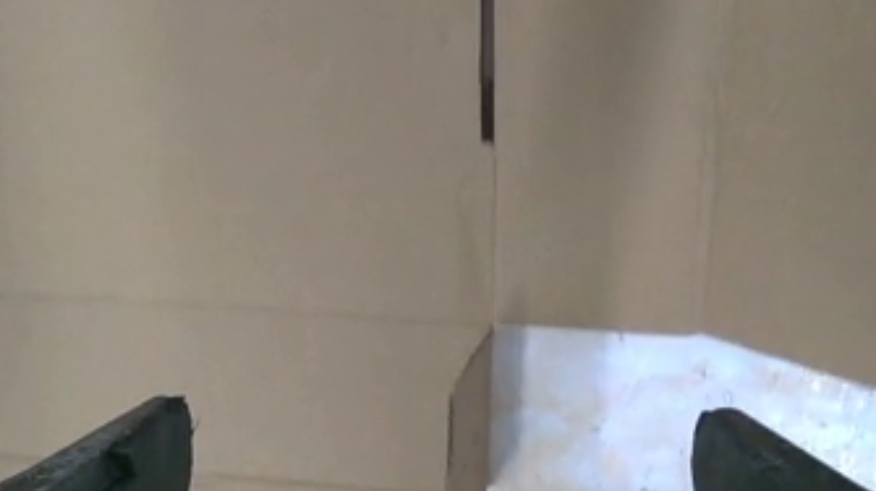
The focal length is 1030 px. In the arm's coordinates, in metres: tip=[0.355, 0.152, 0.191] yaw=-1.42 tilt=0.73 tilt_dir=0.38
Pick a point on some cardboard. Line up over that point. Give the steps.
Cardboard: pixel (145, 48)
Going straight down, the gripper lands at: (546, 262)
Error right in the picture ~ -0.132 m
Error up in the picture ~ 0.066 m
Picture right, in the arm's axes = (cos(yaw), sin(yaw)) = (cos(-1.42), sin(-1.42)) = (0.150, -0.989)
Picture up, in the arm's axes = (-sin(yaw), cos(yaw)) = (0.989, 0.150)
Move = error right * picture right + error up * picture up = -0.132 * (0.150, -0.989) + 0.066 * (0.989, 0.150) = (0.045, 0.140) m
Target = tip + move = (0.355, 0.152) + (0.045, 0.140) = (0.400, 0.292) m
Distance to move = sqrt(0.045**2 + 0.140**2) = 0.147 m
Lined up already (within 0.02 m)? 0.147 >= 0.02, so no
